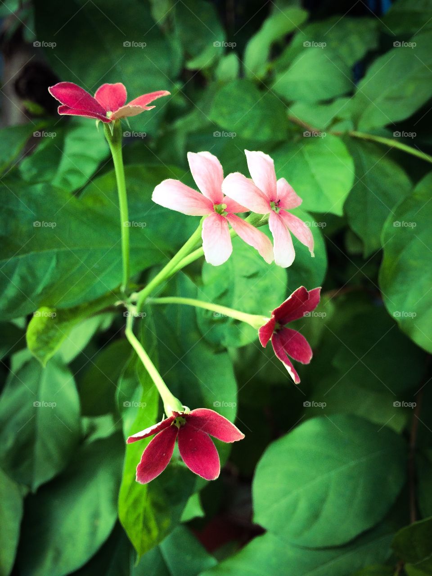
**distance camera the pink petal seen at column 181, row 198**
17.2 centimetres

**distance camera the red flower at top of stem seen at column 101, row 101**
19.3 centimetres

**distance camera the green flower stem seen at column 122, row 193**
19.8 centimetres

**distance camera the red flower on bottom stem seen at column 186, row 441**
18.4 centimetres

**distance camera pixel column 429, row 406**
28.2 centimetres

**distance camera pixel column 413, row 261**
23.3 centimetres

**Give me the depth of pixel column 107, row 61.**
27.4 centimetres

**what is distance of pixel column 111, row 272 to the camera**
22.2 centimetres

